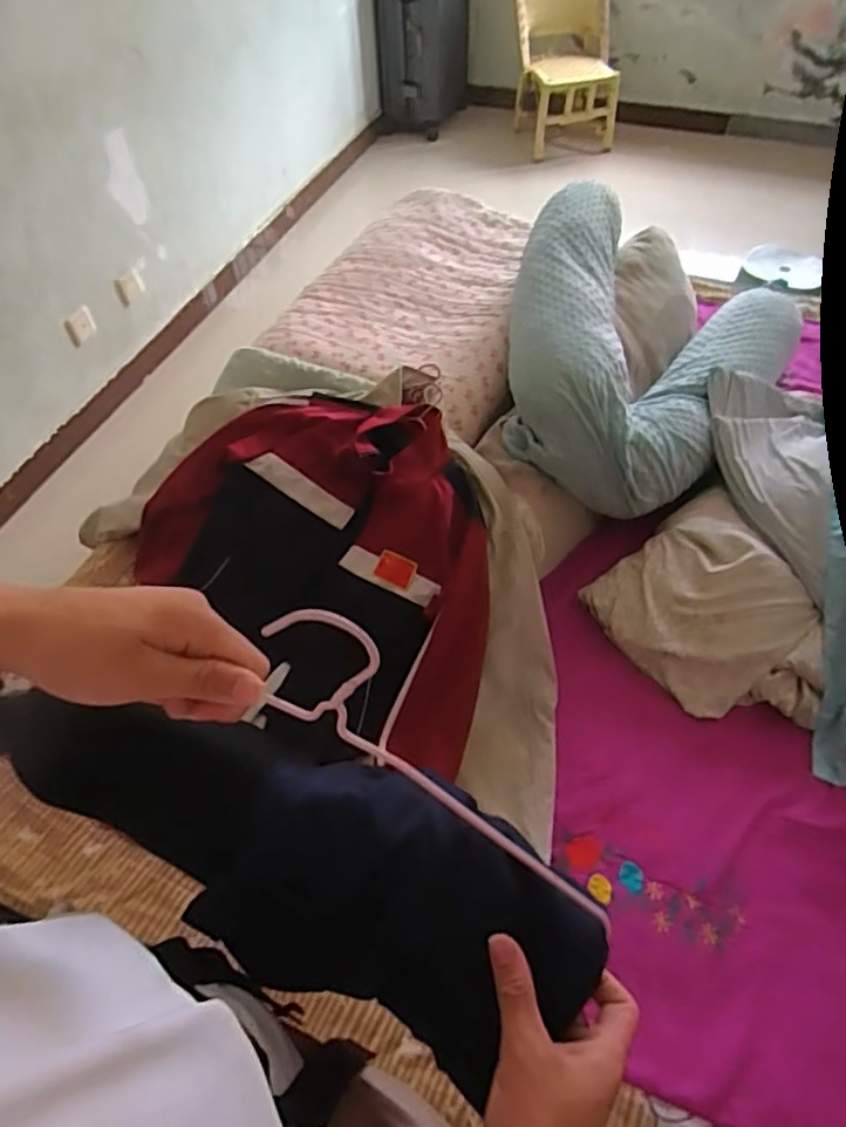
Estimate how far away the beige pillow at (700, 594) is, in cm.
112.4
